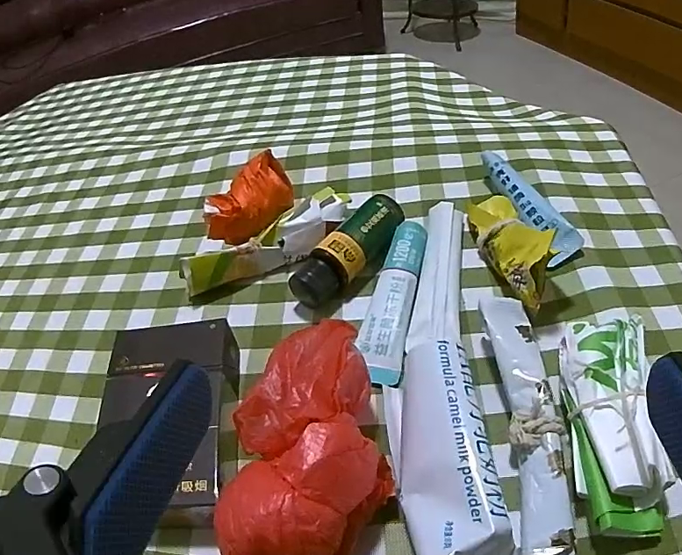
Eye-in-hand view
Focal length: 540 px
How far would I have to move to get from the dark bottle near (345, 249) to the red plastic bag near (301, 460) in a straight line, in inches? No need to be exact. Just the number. 5
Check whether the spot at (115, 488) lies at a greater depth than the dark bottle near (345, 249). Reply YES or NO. NO.
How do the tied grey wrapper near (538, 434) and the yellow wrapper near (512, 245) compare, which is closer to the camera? tied grey wrapper
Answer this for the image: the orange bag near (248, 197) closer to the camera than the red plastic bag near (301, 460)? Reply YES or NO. NO.
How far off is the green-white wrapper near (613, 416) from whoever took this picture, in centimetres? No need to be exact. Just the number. 16
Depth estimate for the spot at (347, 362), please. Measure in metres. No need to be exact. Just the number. 0.19
